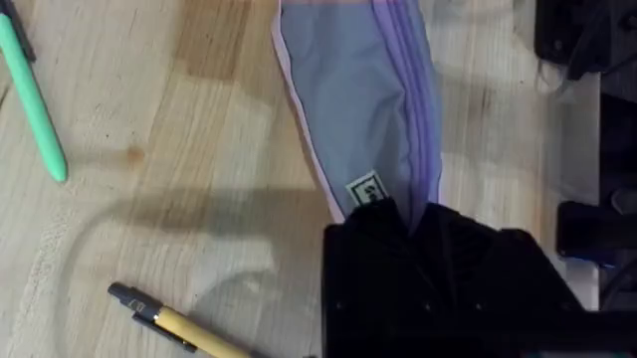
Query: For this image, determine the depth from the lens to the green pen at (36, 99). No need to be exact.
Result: about 23 centimetres
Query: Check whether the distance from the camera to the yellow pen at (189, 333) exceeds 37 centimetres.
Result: no
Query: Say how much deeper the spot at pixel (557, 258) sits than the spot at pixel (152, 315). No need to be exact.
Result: about 7 centimetres
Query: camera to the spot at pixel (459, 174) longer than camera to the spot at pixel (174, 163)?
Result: yes
